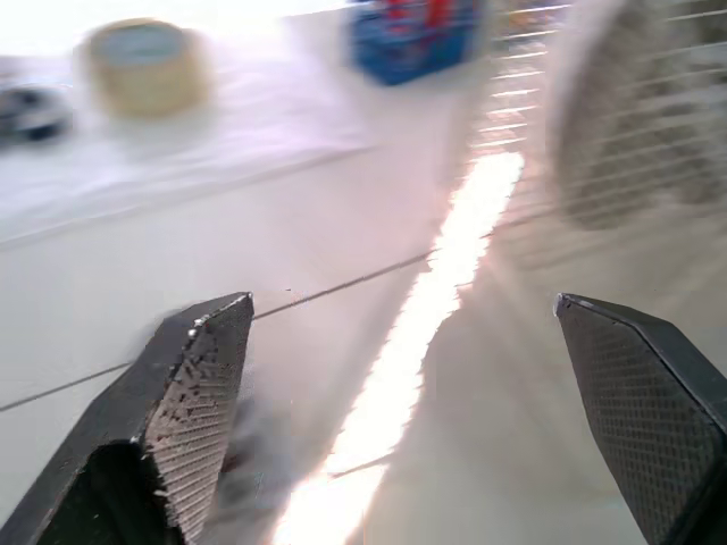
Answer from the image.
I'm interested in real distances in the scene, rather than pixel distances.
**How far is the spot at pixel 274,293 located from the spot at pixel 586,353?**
0.220 metres

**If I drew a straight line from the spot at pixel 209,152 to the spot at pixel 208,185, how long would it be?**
0.041 metres

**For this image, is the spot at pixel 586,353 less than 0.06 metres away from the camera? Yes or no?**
No

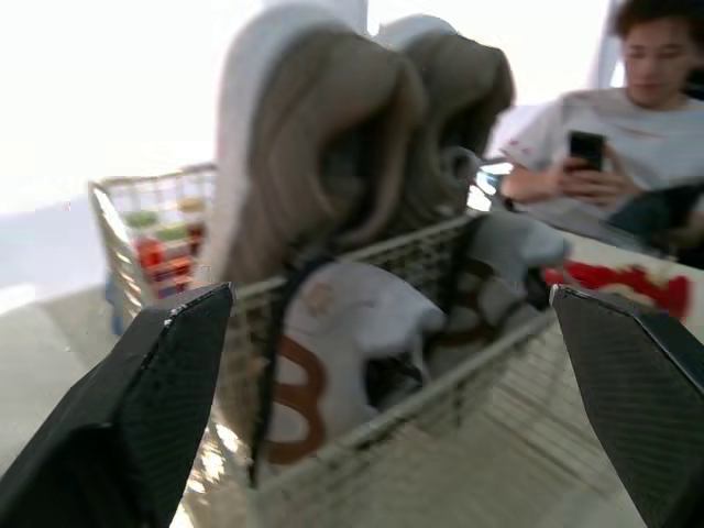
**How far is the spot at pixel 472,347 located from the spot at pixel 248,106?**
0.197 metres

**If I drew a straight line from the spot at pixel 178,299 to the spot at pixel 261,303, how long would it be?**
0.149 metres

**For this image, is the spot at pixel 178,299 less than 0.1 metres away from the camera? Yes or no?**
Yes

